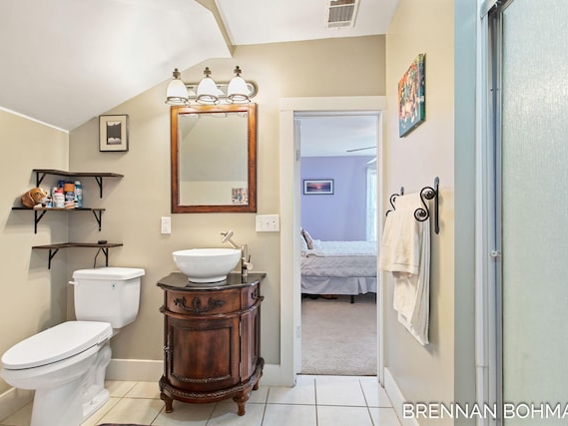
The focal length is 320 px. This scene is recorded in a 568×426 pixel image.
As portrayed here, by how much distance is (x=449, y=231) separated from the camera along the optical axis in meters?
1.31

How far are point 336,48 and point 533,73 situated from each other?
147 centimetres

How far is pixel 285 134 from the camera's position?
2.24m

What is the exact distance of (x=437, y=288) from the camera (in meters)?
1.42

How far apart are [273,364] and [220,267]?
34.3 inches

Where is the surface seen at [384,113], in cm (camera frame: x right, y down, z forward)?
(69, -68, 223)

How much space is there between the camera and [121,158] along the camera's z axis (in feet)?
7.62

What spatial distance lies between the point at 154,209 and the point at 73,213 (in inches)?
24.2

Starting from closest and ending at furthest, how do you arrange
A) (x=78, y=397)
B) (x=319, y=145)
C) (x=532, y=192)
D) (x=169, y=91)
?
(x=532, y=192) < (x=78, y=397) < (x=169, y=91) < (x=319, y=145)

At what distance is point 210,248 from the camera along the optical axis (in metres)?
2.24

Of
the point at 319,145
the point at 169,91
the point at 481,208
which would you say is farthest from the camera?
the point at 319,145

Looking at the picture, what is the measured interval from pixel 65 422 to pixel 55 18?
2.06 m

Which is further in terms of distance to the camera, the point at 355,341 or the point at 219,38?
the point at 355,341

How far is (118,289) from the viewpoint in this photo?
6.89 ft

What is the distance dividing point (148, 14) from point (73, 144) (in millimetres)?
1150

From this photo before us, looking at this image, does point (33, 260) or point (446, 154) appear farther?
point (33, 260)

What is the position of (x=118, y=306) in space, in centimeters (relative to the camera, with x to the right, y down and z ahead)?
(-109, 62, 210)

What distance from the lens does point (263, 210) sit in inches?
89.4

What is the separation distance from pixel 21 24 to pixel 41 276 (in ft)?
4.95

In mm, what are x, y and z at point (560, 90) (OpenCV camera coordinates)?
(775, -345, 924)

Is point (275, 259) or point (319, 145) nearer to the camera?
point (275, 259)

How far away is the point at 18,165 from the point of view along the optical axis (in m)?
1.93

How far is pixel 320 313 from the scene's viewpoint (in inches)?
151
